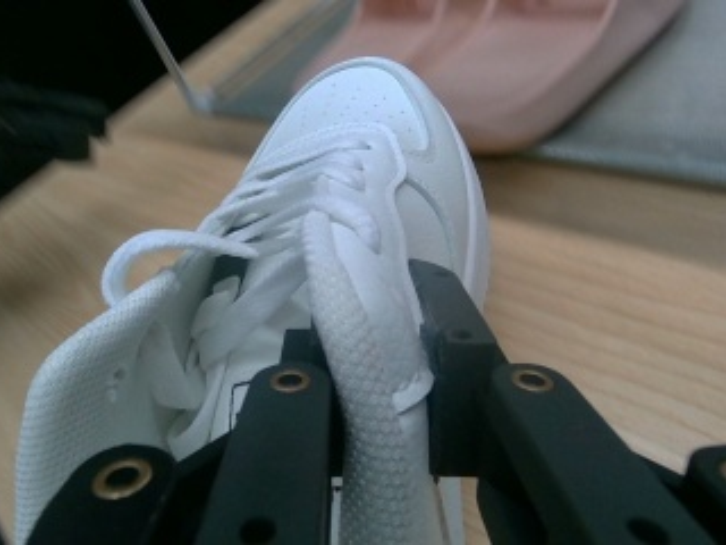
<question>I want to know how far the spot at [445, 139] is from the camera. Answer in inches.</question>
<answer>Around 6.7 inches.</answer>
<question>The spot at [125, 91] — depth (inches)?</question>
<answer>Roughly 43.7 inches.</answer>
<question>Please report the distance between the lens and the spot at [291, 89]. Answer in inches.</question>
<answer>I'd estimate 16.4 inches.</answer>
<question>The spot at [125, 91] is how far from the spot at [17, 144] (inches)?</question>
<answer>My estimate is 39.2 inches.</answer>
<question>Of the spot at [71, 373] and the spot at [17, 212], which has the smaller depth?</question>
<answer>The spot at [71, 373] is closer to the camera.</answer>
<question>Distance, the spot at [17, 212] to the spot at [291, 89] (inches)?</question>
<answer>Approximately 10.9 inches.</answer>
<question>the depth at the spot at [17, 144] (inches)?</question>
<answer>Roughly 9.9 inches.</answer>
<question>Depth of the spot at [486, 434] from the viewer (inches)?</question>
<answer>About 3.0 inches from the camera.</answer>
